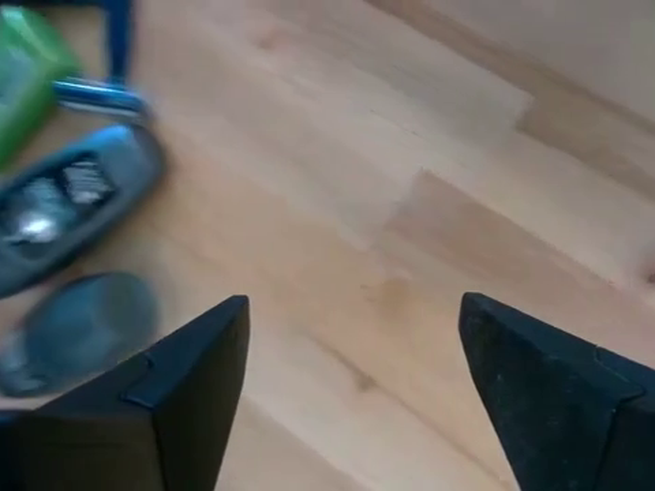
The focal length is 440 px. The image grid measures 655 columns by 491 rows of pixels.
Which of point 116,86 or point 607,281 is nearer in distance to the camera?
point 607,281

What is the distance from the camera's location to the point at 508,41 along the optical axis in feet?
0.55

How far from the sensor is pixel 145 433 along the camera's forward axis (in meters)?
0.06

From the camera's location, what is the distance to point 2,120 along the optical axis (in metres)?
0.20

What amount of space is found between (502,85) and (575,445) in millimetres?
141

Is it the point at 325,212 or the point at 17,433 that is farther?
the point at 325,212

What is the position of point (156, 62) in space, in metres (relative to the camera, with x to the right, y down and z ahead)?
(-0.080, -0.086, 0.205)

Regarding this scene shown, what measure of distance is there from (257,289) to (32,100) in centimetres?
13.6

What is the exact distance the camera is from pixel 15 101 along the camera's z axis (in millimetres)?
199

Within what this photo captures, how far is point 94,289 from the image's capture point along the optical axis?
0.18 m

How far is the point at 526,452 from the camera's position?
8.1 cm

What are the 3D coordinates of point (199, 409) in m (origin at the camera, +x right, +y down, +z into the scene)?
(-0.021, 0.027, 0.073)

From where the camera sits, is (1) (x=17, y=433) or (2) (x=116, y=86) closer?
(1) (x=17, y=433)

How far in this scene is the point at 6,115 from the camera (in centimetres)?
20.1

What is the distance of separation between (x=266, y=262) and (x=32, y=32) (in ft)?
0.48

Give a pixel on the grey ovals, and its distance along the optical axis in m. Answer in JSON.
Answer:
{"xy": [53, 210], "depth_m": 0.187}

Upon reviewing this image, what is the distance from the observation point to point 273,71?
0.629ft

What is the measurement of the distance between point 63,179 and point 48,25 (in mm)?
83
